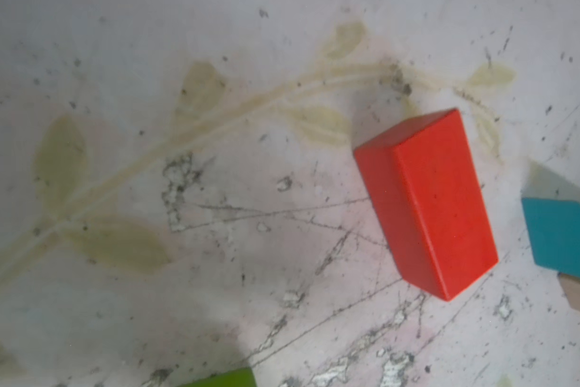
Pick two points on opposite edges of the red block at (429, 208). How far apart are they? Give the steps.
True size: about 3.8 cm
Opposite edges: (382, 226), (480, 190)
Size in the image = sqrt((480 - 382)^2 + (226 - 190)^2) = 104 px
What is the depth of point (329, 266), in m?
0.133
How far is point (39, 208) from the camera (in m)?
0.094
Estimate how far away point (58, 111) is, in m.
0.092
